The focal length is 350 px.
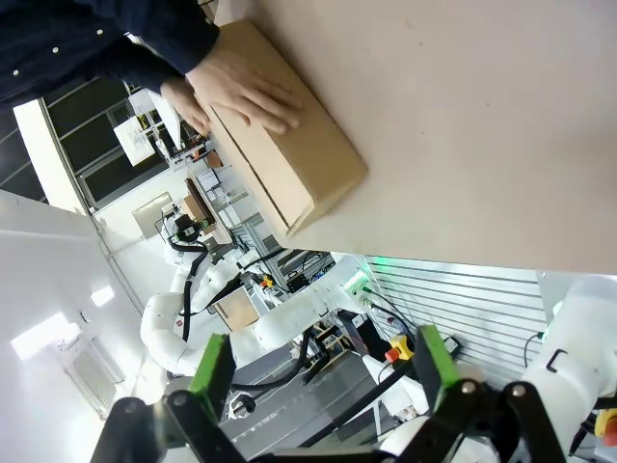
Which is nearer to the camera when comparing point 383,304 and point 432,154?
point 432,154

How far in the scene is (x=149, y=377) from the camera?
331.3 centimetres

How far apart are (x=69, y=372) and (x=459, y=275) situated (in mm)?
2738

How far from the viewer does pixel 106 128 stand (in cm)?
474.9

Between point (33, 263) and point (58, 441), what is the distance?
1692 millimetres

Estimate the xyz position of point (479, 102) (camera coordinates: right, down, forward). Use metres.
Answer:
(0.158, -0.127, 0.279)

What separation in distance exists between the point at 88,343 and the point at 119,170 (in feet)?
10.44

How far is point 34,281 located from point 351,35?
3.15 meters

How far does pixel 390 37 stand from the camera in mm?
318

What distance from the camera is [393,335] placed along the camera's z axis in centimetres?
113.3

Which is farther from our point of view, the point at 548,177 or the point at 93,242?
the point at 93,242

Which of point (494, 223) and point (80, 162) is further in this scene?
point (80, 162)

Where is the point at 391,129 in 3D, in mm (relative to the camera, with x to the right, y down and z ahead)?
(102, -137, 409)

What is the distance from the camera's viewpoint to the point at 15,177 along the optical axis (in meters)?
3.87

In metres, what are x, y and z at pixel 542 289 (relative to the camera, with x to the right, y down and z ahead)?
(0.383, 0.082, 0.480)

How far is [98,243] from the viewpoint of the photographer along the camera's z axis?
4572mm

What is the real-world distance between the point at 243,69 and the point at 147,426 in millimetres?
454

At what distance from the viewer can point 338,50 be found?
39.8cm

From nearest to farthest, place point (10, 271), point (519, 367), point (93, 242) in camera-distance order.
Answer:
point (519, 367) → point (10, 271) → point (93, 242)

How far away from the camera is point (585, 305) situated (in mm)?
356

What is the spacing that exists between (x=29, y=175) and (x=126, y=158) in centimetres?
165.5

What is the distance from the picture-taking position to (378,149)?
17.99 inches

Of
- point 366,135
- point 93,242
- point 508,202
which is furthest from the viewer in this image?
point 93,242
